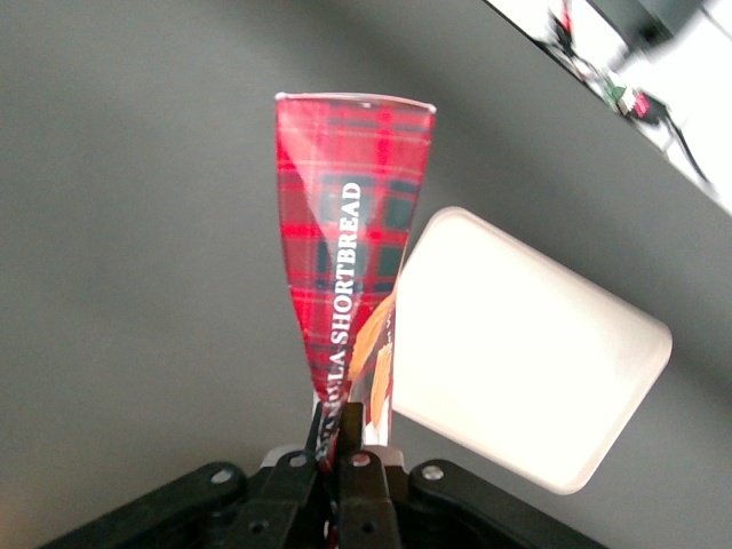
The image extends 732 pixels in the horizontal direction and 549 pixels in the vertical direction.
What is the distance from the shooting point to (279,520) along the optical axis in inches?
3.40

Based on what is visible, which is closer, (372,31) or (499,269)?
(372,31)

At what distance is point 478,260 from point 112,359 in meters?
0.48

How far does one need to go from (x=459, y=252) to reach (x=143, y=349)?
1.362 ft

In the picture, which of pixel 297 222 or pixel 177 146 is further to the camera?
pixel 177 146

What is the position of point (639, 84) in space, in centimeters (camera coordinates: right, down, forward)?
(33.4, -24.3, 54.5)

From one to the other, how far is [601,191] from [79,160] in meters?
0.64

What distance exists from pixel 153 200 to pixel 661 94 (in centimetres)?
63.7

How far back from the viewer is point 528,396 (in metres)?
0.60

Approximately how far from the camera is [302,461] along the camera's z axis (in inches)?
4.55

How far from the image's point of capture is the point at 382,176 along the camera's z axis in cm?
10.9

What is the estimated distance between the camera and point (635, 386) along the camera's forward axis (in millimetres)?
605

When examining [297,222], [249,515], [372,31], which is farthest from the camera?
[372,31]

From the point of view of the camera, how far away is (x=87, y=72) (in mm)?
501

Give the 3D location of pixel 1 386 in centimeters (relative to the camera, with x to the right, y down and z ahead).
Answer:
(-45.7, 13.1, 54.9)

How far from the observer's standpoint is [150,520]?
0.303 ft

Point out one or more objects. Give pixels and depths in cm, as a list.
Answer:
- box (348,252): 11.2 cm
- tray (526,343): 58.6 cm

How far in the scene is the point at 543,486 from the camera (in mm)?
620
